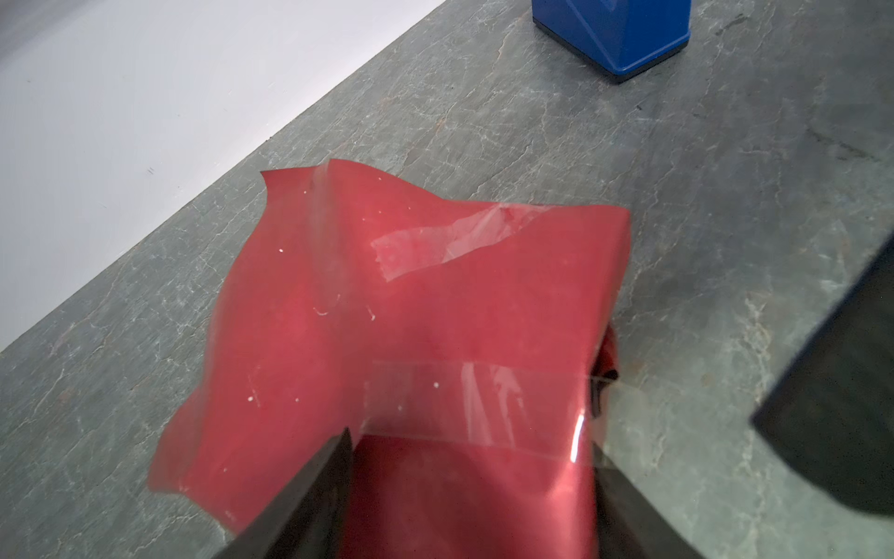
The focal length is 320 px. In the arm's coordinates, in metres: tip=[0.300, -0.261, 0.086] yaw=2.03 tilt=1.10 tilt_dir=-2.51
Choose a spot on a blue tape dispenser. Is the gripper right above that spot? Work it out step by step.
Blue tape dispenser: at (615, 33)
Spot straight below the gripper: (449, 457)
Gap right in the image ≈ 0.121 m
Gap up in the image ≈ 0.259 m
Image right, in the arm's axes = (cos(yaw), sin(yaw)) = (cos(2.03), sin(2.03)) = (-0.443, 0.896)
Image up, in the arm's axes = (-sin(yaw), cos(yaw)) = (-0.896, -0.443)
Move = gap right × image right + gap up × image up = 0.121 × (-0.443, 0.896) + 0.259 × (-0.896, -0.443) = (-0.286, -0.006) m
Target = tip + move = (0.300, -0.261) + (-0.286, -0.006) = (0.014, -0.267) m
Distance to move = √((-0.286)² + (-0.006)²) = 0.286 m
Lined up (within 0.02 m)? 0.286 ≥ 0.02, so no
